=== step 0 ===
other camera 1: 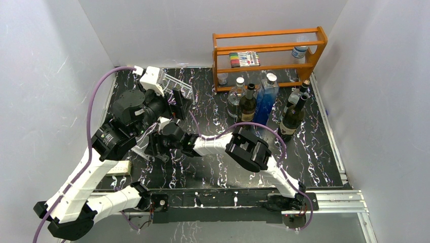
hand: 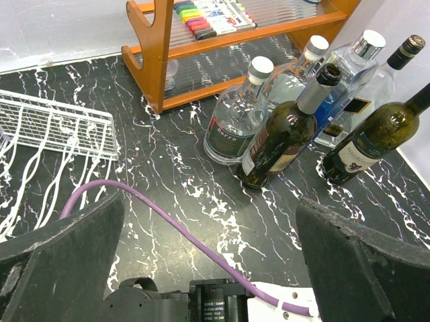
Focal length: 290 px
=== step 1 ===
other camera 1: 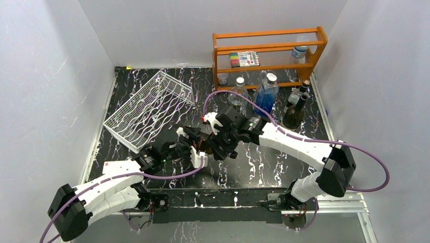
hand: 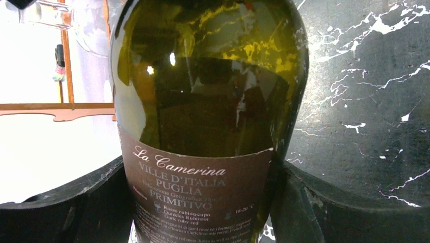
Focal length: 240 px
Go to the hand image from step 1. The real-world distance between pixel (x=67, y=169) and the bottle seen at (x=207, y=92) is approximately 63.9 centimetres.
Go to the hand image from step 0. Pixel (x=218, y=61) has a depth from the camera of 74.1 centimetres.
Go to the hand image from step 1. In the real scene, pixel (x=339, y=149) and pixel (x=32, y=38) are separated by 67.5 centimetres, point to point.
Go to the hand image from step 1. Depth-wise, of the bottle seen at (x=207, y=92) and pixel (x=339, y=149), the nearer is the bottle seen at (x=207, y=92).
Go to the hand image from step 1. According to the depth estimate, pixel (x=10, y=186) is 50.0 centimetres from the camera.
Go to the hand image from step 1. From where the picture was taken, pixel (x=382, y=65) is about 19.1 centimetres away.
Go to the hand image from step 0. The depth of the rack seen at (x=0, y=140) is 51.4 centimetres.
